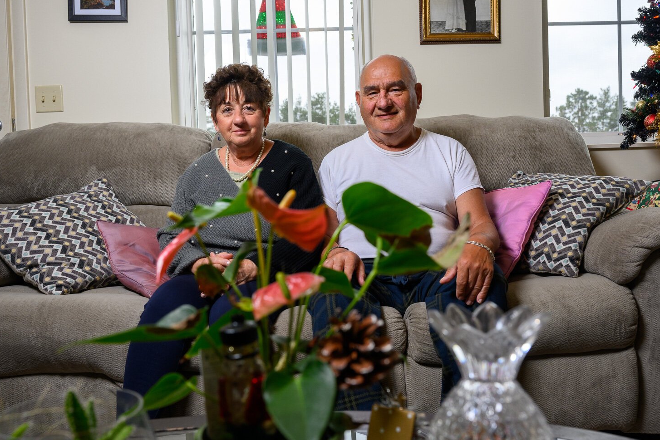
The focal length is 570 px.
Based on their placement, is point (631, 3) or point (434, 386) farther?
point (631, 3)

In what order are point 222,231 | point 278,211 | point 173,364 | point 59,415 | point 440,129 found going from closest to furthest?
1. point 278,211
2. point 59,415
3. point 173,364
4. point 222,231
5. point 440,129

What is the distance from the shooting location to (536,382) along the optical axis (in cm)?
154

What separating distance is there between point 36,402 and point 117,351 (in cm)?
103

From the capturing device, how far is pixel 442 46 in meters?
2.66

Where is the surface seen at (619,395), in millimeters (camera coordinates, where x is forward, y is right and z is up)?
(1557, 802, -486)

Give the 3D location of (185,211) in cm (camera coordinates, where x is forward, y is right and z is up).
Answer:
(179, -46, 3)

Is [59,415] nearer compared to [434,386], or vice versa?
[59,415]

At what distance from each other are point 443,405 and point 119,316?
1224mm

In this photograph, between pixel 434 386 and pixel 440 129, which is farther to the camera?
pixel 440 129

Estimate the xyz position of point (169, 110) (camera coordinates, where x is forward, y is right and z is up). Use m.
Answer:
(2.66, -0.75, 0.52)

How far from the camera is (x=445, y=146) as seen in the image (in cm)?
183

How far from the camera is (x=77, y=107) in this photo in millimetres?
2655

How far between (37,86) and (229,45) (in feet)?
2.98

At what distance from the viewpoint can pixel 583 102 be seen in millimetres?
2894

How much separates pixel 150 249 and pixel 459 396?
1.52 meters

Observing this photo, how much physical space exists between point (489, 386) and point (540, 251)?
4.40 ft

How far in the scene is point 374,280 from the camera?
5.14 feet

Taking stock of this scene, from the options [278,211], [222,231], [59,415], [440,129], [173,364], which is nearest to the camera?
[278,211]

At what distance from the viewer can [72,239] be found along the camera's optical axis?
6.04 ft

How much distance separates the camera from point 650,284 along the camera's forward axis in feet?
5.17

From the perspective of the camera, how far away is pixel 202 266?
589 mm

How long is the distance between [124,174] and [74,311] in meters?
0.71
